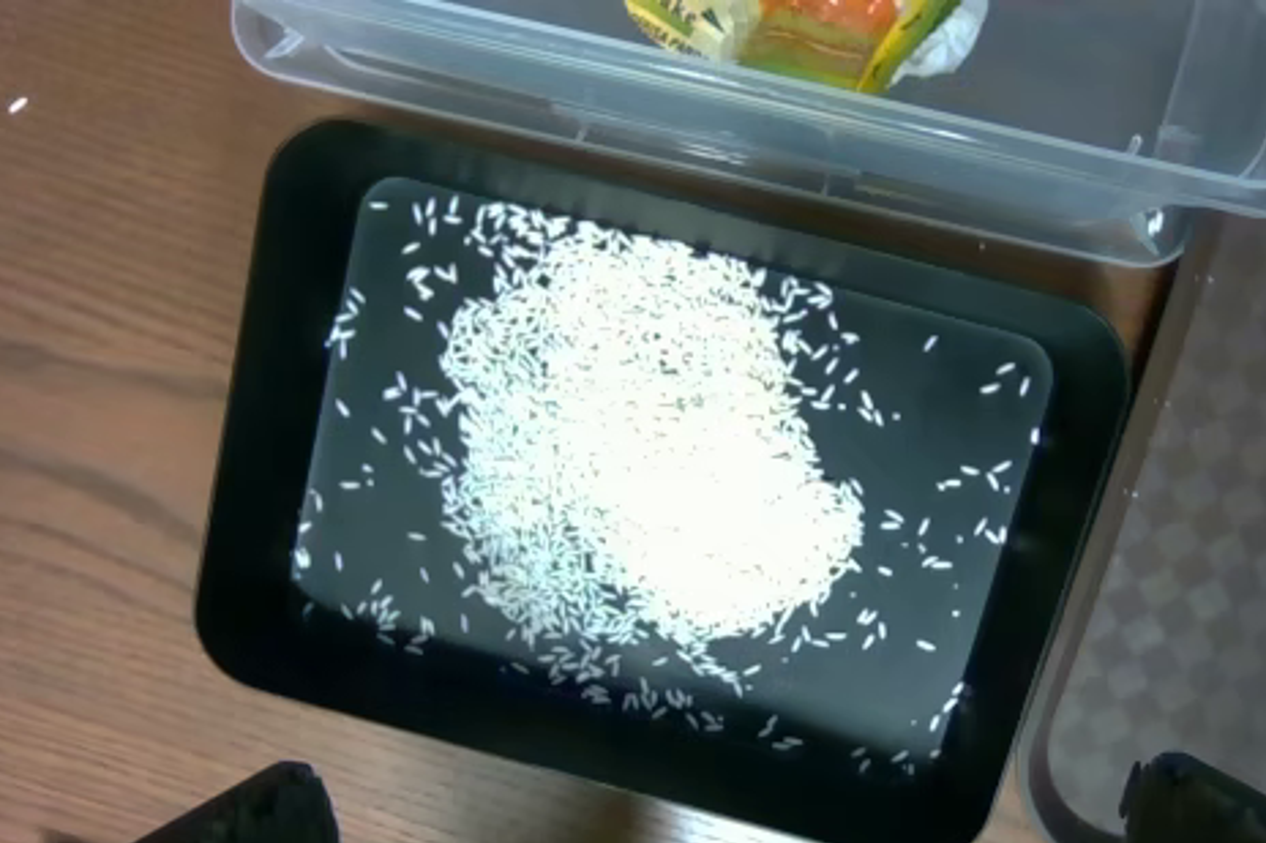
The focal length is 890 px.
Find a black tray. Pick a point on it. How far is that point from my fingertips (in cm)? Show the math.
Where the fingertips would meet: at (712, 805), depth ≈ 9.5 cm
Black tray: at (899, 808), depth ≈ 31.5 cm
Forward = object depth − fingertip depth = 31.5 − 9.5 = 22.0 cm
Right of the fingertips ≈ 6.4 cm
Down from the fingertips ≈ 7.9 cm
Distance = √(forward² + right² + down²) = √(22.0² + 6.4² + 7.9²) = 24.2 cm
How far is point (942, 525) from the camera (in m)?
0.309
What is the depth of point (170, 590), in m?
0.334
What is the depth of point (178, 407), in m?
0.324
